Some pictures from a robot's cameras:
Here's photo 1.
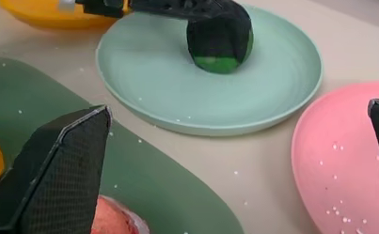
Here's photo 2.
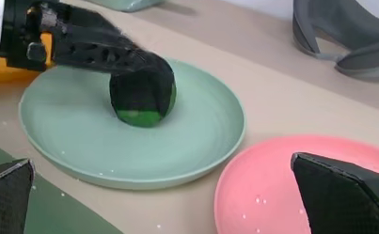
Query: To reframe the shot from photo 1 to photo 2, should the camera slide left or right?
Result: right
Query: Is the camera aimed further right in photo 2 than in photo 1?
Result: yes
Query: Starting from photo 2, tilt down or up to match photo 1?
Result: down
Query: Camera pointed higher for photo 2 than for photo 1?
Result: yes
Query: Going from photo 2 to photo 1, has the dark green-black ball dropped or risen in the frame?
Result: risen
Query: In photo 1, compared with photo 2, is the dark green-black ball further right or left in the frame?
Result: right
